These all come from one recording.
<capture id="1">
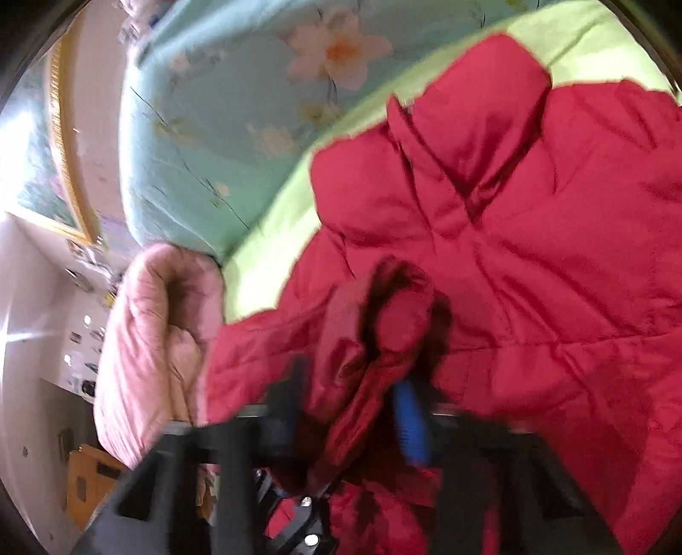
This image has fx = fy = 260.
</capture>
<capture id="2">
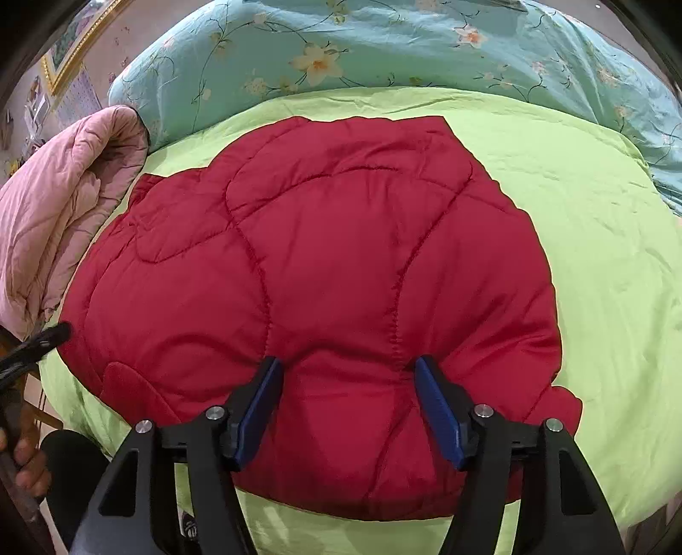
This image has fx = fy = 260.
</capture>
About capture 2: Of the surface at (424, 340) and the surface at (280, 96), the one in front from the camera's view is the surface at (424, 340).
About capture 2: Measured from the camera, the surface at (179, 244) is 161 mm away.
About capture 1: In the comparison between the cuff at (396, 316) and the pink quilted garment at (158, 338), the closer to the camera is the cuff.
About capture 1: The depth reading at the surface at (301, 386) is 90 mm.
